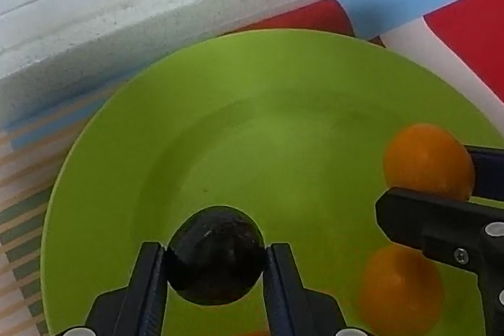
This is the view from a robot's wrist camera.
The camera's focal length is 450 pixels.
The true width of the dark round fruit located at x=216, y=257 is 2.8 cm.
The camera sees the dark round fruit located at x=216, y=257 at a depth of 10.7 cm.
